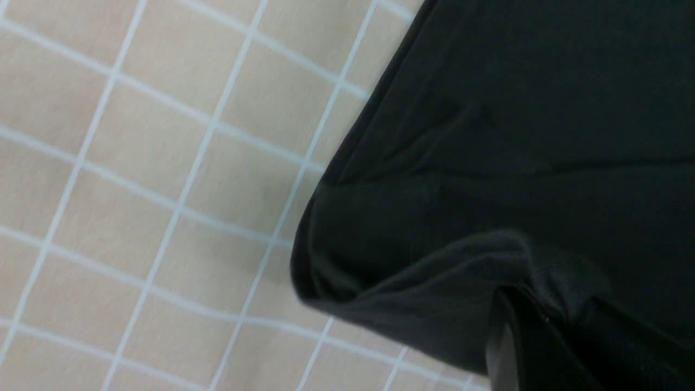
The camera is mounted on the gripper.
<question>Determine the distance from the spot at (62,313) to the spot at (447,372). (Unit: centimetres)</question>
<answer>20.3</answer>
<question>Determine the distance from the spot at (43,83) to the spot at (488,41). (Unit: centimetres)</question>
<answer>20.2</answer>
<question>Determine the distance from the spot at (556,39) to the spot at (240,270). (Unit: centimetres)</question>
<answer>19.2</answer>
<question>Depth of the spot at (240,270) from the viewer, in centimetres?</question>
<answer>24.2</answer>
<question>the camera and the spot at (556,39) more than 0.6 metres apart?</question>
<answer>no</answer>
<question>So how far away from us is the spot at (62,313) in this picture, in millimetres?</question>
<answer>229</answer>
